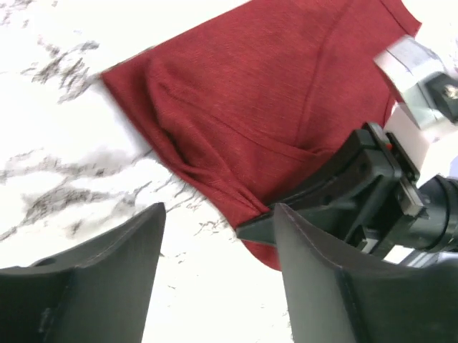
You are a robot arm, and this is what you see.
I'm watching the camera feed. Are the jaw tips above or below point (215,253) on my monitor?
above

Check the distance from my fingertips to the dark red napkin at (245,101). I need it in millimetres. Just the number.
102

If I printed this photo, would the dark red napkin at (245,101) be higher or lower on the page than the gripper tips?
higher

